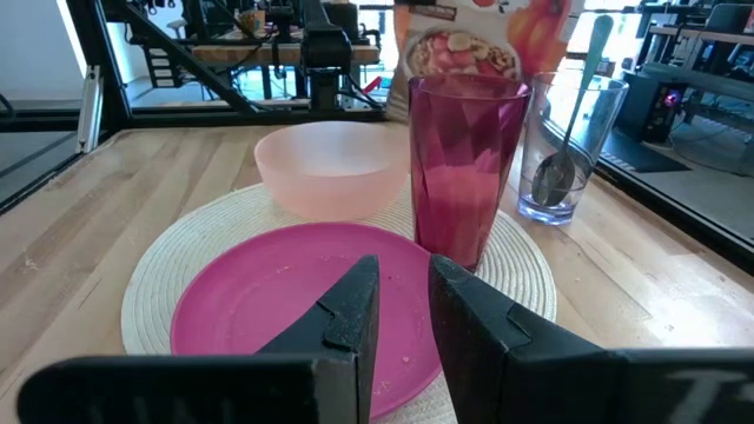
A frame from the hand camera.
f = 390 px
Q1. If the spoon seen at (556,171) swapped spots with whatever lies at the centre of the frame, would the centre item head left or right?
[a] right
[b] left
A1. a

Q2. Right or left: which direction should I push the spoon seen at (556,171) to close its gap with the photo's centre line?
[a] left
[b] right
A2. a

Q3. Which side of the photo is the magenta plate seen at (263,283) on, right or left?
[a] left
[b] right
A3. a

